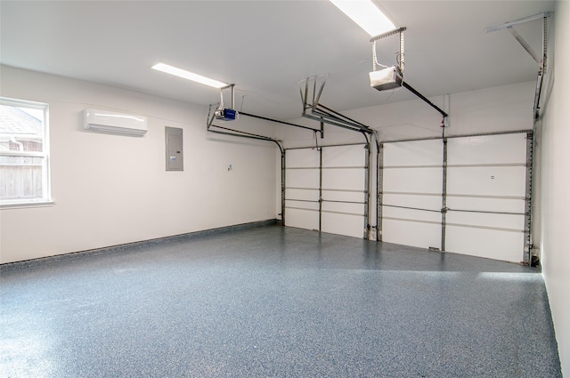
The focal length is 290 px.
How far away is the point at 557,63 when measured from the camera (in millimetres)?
2248

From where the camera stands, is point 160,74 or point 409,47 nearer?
point 409,47

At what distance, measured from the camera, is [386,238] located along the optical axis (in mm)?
5871

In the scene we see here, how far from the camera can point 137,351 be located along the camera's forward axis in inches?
83.6

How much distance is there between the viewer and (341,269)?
158 inches

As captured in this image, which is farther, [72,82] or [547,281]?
[72,82]

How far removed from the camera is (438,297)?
310cm

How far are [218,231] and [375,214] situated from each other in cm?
343

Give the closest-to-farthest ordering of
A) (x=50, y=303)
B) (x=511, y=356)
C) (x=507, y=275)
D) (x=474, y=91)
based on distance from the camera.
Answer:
(x=511, y=356)
(x=50, y=303)
(x=507, y=275)
(x=474, y=91)

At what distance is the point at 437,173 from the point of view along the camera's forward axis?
5230mm

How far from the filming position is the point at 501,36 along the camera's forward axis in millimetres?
3020

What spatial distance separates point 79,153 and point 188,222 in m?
2.26

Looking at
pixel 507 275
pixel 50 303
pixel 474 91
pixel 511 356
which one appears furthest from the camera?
pixel 474 91

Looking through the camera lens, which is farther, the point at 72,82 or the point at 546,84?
the point at 72,82

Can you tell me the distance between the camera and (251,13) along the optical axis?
2.56 m

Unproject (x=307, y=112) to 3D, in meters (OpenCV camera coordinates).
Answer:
(0.47, -1.60, 5.99)

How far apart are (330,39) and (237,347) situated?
305cm

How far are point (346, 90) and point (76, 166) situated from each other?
441 cm

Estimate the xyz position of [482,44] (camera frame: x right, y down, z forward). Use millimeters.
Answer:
(2189, -1601, 3191)

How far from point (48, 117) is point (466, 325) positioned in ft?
18.5

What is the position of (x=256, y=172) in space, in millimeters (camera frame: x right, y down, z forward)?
(-735, -407, 7305)

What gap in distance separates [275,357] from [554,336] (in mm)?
2278

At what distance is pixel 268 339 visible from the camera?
2.29 m
